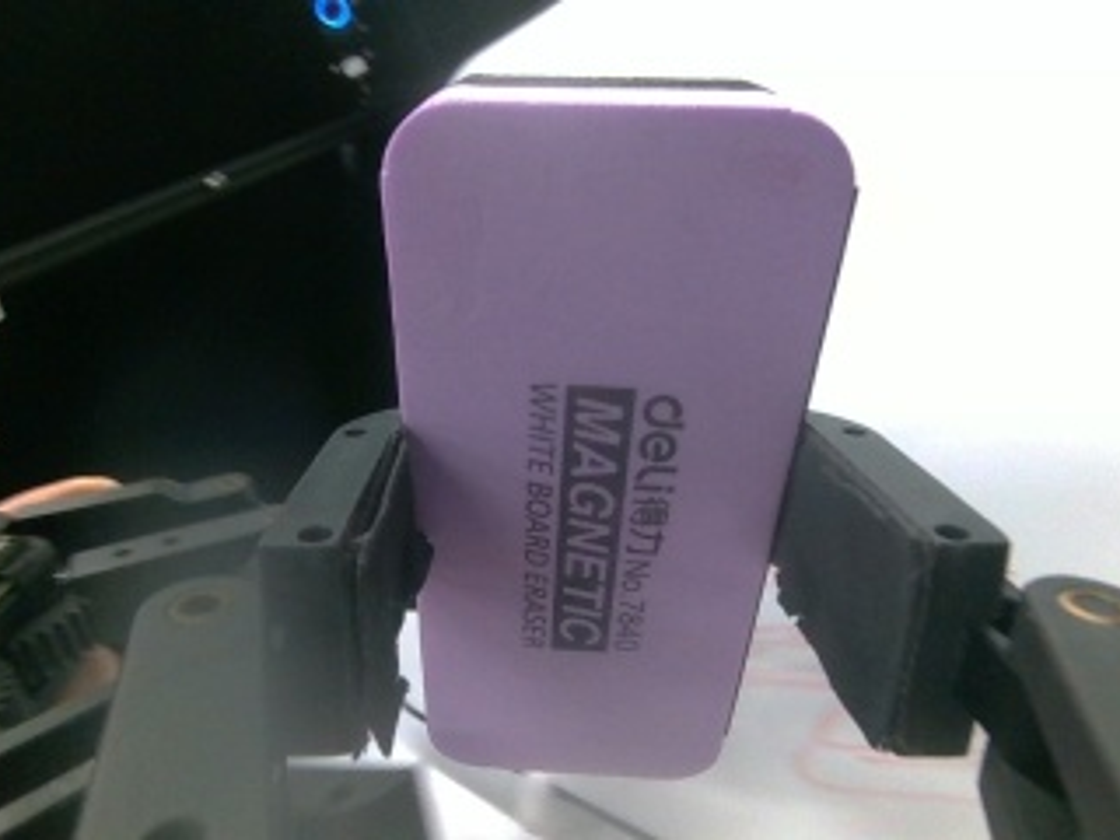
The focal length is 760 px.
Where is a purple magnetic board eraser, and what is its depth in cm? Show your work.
Position in the image: (617, 215)
Endpoints: (407, 428), (796, 428)
Span in the image = 796 - 407 = 389 px
Real span ≈ 4.4 cm
Distance from the camera = focal length × real span / span in the image = 760 × 4.4 / 389 = 8.6 cm
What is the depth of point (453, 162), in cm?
7.9
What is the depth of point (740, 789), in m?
0.195
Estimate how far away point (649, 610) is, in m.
0.095
